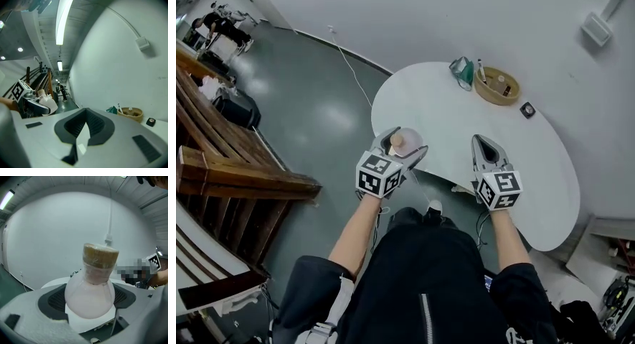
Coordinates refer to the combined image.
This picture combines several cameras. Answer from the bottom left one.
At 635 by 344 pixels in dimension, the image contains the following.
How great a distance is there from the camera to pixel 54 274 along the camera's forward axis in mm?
696

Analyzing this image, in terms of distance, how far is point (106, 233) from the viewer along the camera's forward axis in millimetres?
590

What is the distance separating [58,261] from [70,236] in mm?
375

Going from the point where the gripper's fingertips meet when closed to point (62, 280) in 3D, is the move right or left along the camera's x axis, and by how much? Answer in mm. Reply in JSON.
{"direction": "left", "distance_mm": 267}

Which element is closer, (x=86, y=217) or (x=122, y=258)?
(x=86, y=217)

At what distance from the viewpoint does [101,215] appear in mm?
539

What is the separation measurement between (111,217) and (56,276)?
1.237 meters

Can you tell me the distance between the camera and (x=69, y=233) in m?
0.598

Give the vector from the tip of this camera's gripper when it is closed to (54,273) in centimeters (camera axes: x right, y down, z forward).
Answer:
(-46.7, 14.2, 58.5)

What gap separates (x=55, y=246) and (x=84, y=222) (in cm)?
50.6

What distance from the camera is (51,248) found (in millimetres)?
632

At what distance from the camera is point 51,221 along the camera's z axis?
0.559m

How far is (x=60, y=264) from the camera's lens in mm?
668

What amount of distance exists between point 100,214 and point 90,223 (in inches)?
9.33

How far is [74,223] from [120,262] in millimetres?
884

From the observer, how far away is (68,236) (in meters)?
0.604

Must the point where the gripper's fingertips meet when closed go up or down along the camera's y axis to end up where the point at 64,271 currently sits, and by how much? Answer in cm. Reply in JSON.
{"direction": "down", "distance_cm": 11.3}

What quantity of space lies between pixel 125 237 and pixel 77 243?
75.7 centimetres

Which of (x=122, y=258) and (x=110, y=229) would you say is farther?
(x=122, y=258)

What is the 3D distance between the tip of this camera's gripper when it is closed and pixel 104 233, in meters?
0.685

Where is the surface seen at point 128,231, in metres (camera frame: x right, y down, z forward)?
(0.723, -0.478, 0.564)

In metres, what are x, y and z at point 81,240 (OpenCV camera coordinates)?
(-0.038, -0.246, 0.614)

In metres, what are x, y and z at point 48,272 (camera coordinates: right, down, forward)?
(-0.550, 0.191, 0.693)

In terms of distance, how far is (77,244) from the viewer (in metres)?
0.623
